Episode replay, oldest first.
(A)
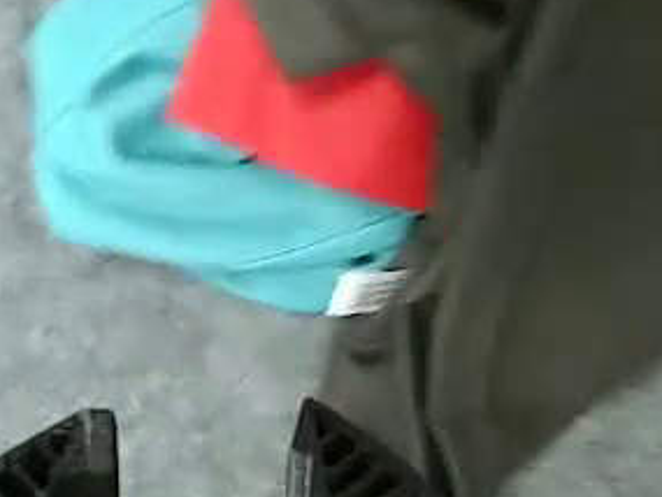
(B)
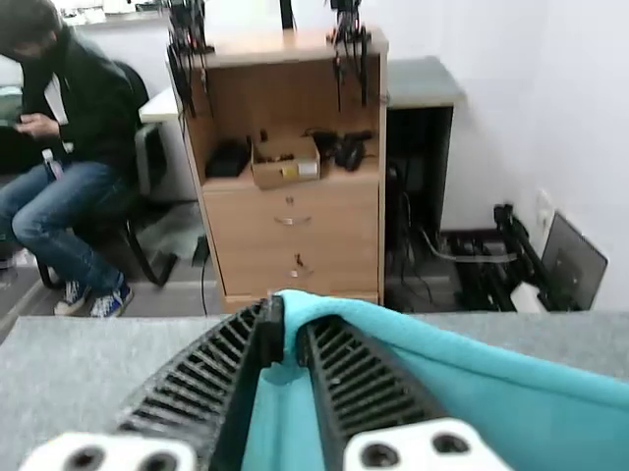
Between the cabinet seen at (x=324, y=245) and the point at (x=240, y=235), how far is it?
10.9 inches
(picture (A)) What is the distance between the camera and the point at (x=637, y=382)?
11.3 inches
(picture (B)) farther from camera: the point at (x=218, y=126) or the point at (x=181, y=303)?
The point at (x=181, y=303)
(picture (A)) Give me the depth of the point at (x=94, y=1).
10.5 inches
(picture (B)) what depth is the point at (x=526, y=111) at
64.0 inches
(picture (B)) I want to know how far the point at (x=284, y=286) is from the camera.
60.5 inches
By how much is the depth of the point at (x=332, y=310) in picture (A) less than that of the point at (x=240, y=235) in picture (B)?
46.2 inches
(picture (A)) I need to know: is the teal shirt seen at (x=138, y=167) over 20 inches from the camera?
No
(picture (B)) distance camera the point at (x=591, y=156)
53.1 inches
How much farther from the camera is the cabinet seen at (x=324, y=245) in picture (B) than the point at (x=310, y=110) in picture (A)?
47.0 inches
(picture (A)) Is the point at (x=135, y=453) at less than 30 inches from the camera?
Yes
